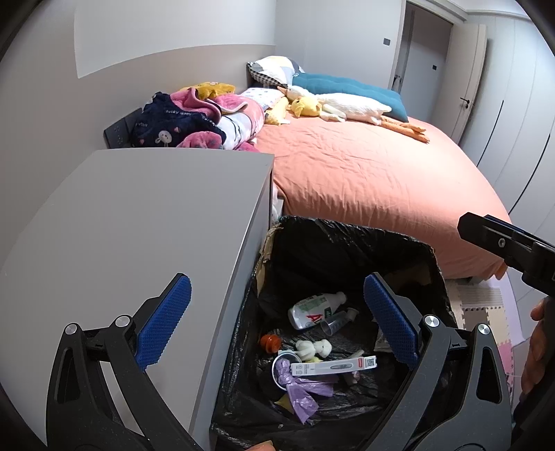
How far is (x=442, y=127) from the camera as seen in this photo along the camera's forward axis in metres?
2.114

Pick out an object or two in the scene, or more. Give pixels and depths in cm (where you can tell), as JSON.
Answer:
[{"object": "orange cap", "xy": [271, 342], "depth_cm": 38.0}, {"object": "bed", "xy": [364, 180], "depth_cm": 82.0}, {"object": "grey cabinet", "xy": [138, 215], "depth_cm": 24.5}, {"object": "white boxed strip", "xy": [333, 368], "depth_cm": 32.1}, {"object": "clear cup", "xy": [333, 324]}]

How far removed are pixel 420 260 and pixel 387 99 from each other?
5.330ft

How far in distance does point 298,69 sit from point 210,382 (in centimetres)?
219.7

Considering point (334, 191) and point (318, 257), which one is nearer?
point (318, 257)

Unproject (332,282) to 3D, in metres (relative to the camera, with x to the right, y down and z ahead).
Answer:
(0.118, 0.136, 0.451)

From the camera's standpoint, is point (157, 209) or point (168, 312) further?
point (157, 209)

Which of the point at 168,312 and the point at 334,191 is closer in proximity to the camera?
the point at 168,312

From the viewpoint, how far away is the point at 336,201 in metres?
0.756

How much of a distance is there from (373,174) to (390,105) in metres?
1.002

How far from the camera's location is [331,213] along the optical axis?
2.518 feet

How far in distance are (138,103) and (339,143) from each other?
0.924 meters

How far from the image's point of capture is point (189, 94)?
0.508 m

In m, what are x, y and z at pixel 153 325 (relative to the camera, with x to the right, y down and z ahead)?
(-0.049, 0.041, 0.066)

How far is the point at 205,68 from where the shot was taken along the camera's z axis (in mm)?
815

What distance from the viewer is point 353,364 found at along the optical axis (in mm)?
319

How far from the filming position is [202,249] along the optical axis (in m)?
0.218

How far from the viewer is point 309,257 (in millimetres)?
413
